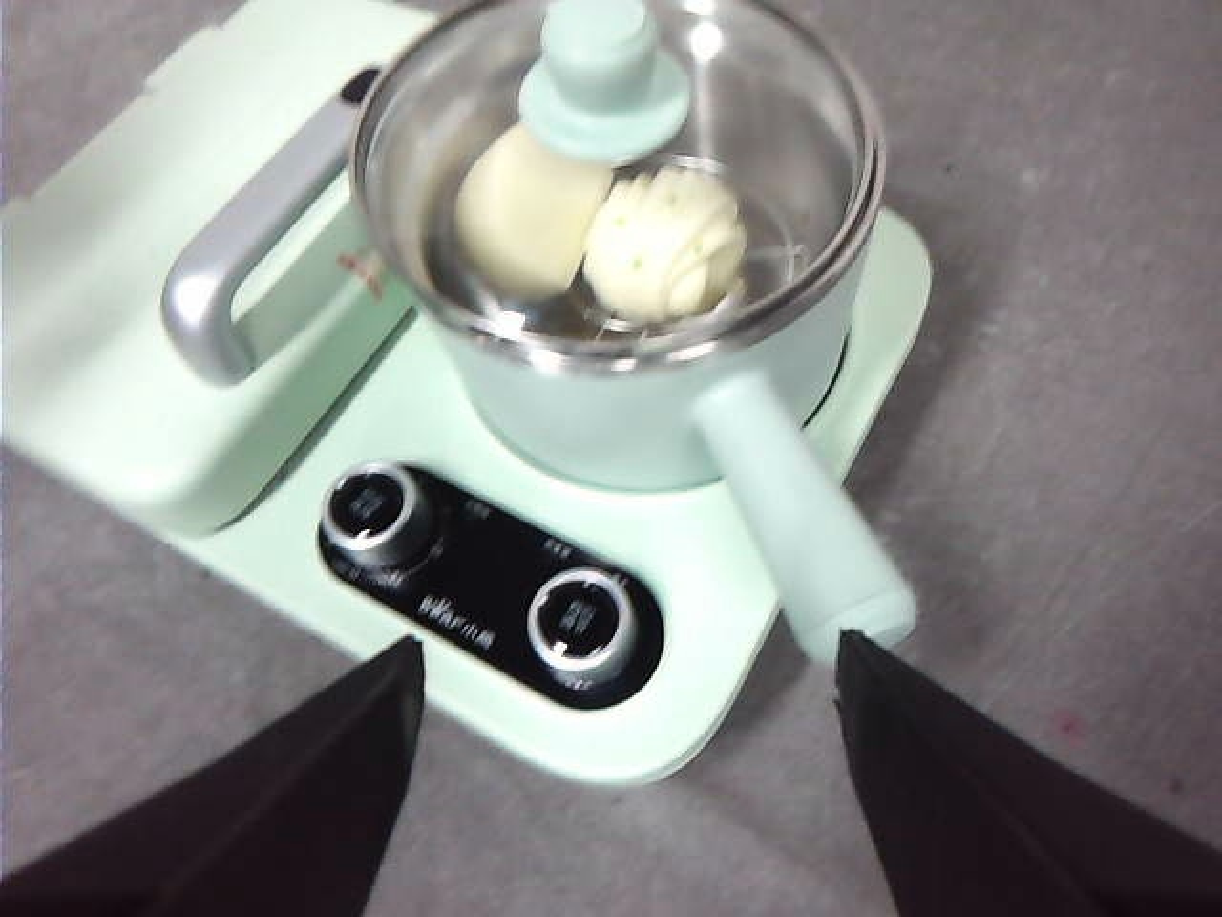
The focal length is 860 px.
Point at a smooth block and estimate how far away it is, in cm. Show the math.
Position in the image: (526, 207)
Opposite edges: (463, 184), (585, 243)
Apparent size = √((585 - 463)² + (243 - 184)²) = 136 px
Physical size ≈ 4.7 cm
Depth = focal length · physical size / apparent size = 860 · 4.7 / 136 = 29.7 cm
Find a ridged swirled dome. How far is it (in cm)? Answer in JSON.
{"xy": [663, 243], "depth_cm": 28.1}
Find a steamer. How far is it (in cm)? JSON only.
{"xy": [631, 409], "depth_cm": 25.3}
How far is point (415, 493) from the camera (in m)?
0.294
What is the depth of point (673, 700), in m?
0.272
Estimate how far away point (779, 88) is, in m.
0.285
